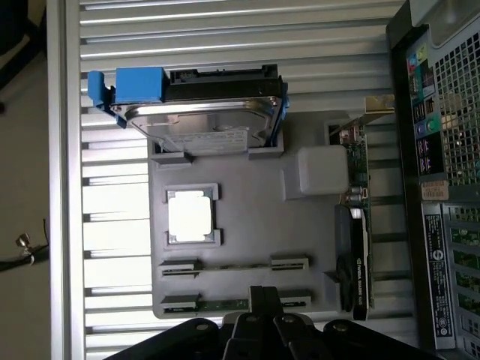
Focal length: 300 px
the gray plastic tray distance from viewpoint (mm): 308
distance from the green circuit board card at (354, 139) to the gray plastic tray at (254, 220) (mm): 128
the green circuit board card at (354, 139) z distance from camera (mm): 239
